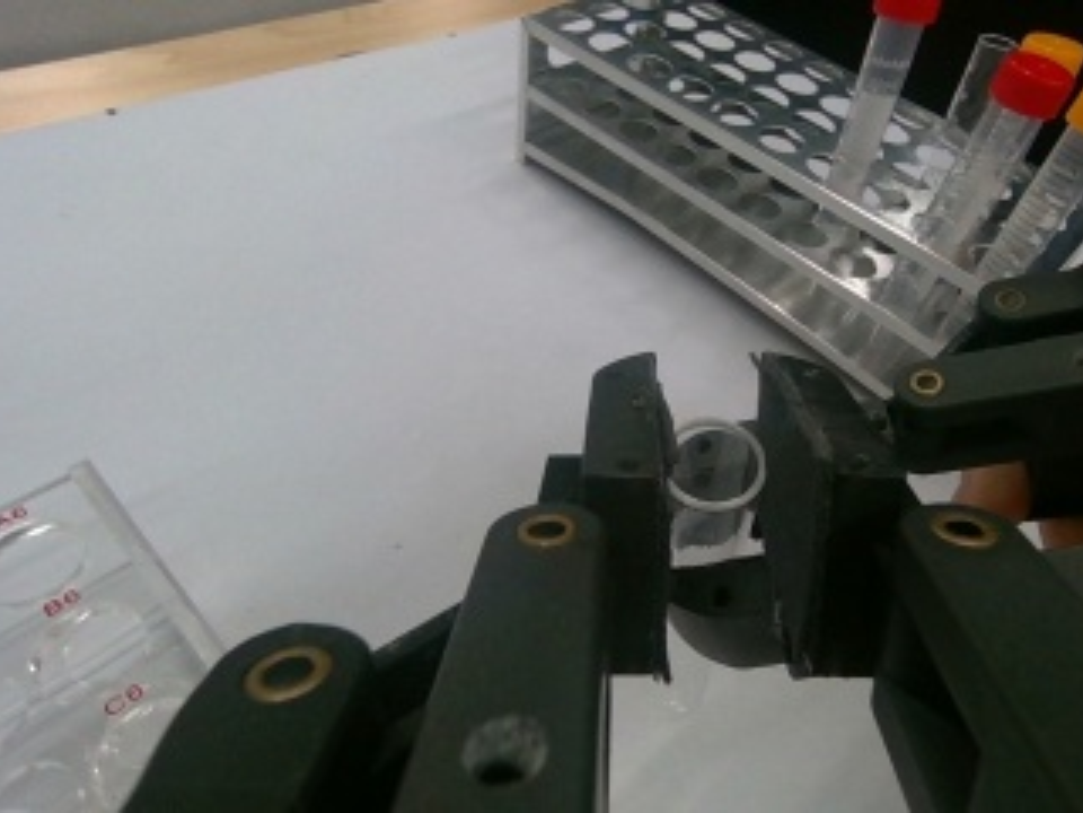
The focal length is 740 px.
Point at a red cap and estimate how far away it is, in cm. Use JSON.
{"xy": [1033, 82], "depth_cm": 21.1}
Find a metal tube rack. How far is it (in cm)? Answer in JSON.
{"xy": [678, 110], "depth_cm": 29.7}
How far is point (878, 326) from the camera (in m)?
0.297
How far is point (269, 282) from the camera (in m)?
0.293
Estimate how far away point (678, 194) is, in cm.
33.8
